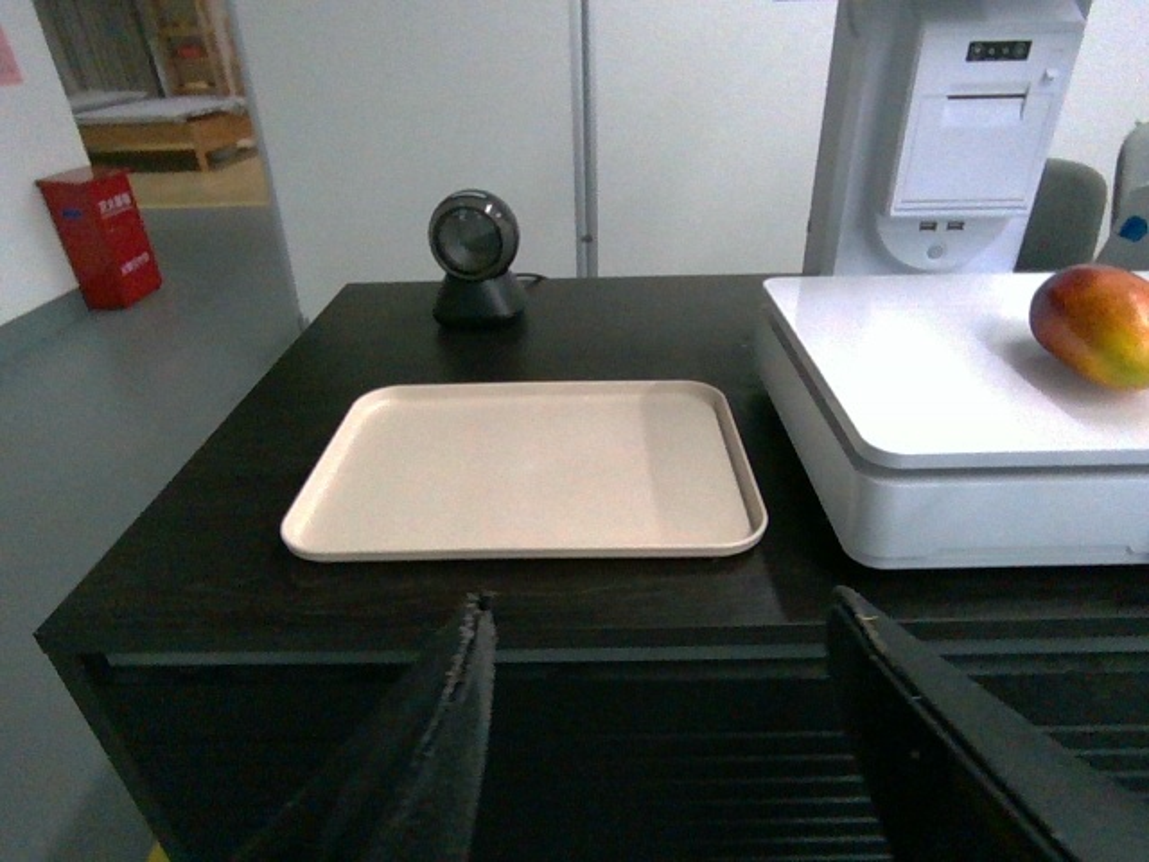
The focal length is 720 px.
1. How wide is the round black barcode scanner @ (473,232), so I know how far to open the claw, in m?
0.079 m wide.
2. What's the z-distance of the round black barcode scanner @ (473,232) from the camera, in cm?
It's 72.2 cm away.
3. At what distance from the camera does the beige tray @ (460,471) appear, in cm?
Around 51.7 cm.
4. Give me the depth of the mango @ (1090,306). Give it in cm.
40.5 cm from the camera.
